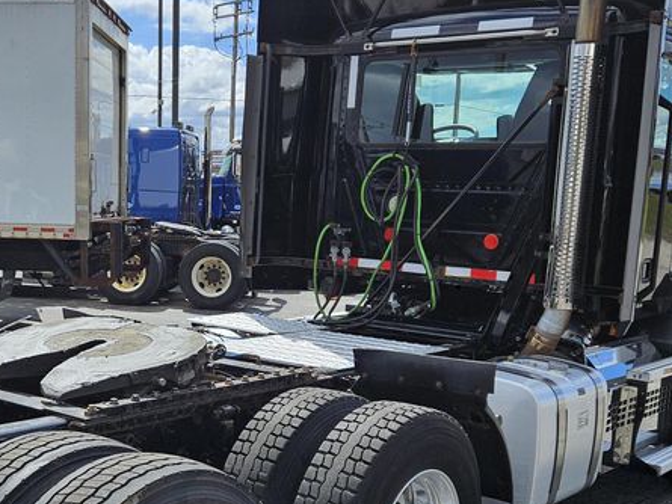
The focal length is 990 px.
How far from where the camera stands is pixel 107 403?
10.9 feet

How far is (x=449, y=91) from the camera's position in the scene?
572cm

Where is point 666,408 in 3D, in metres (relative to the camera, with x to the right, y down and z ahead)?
(1.87, 0.91, 6.00)

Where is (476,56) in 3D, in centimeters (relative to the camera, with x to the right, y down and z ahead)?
(73, -104, 559)

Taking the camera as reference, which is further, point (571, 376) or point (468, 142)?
point (468, 142)

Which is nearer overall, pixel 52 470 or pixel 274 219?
pixel 52 470

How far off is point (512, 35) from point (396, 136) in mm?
834

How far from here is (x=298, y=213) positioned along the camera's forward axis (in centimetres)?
605

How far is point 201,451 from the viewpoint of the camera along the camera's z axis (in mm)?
3849

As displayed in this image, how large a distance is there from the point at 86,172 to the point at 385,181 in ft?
21.0

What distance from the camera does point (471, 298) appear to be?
578 centimetres

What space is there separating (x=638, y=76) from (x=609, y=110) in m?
0.20

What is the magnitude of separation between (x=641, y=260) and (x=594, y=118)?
0.82 m

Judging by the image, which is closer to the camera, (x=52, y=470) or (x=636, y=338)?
(x=52, y=470)

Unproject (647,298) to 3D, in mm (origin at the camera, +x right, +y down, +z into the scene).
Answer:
(1628, 260, 5589)

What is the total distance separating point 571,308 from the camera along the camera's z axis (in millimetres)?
5064

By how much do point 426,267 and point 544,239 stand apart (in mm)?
661

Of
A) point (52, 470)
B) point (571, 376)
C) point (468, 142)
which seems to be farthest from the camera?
point (468, 142)

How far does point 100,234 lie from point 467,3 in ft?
25.2

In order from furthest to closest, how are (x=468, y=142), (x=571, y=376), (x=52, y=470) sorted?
1. (x=468, y=142)
2. (x=571, y=376)
3. (x=52, y=470)

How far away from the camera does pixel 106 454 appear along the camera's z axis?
8.79ft

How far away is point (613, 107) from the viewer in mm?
5192

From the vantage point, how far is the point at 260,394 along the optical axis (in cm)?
394
